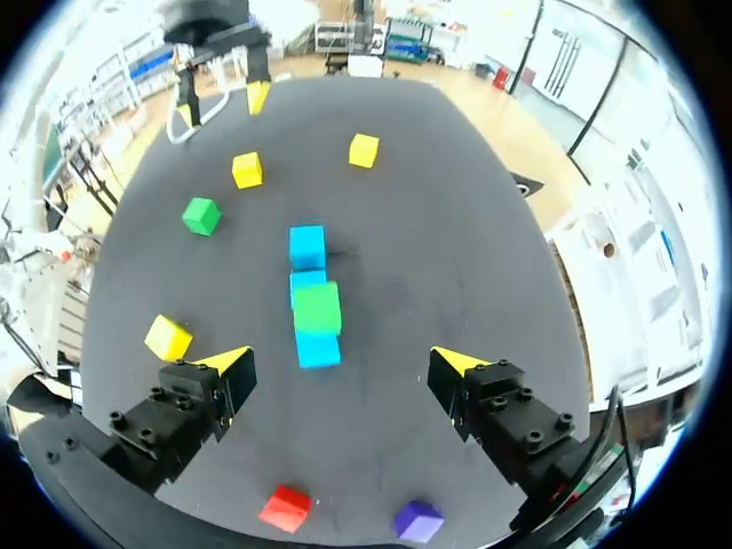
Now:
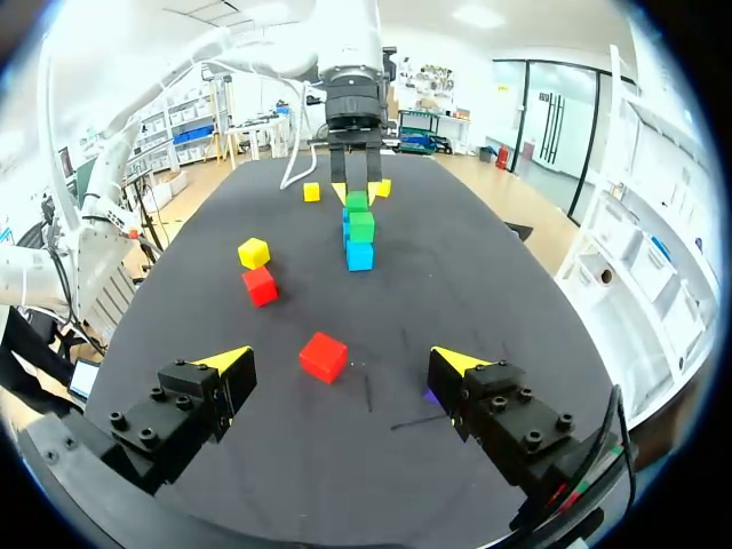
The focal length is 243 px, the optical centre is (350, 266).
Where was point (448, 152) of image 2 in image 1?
[441, 63]
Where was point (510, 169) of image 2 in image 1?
[509, 91]
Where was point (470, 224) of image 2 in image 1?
[493, 230]
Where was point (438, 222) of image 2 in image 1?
[448, 228]
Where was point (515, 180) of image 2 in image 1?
[512, 103]
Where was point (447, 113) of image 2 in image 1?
[443, 25]
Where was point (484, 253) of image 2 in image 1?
[507, 297]
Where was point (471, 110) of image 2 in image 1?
[469, 26]
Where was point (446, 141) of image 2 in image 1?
[439, 52]
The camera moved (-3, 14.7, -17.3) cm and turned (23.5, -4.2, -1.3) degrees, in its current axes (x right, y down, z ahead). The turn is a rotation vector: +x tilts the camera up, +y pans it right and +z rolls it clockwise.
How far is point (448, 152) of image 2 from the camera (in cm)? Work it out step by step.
Match in image 1: (441, 63)
Lens distortion: too large to triangulate
Depth by eye ≈ 394.2 cm
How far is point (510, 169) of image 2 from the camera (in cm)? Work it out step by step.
Match in image 1: (509, 91)
Lens distortion: too large to triangulate
Depth by eye ≈ 345.7 cm
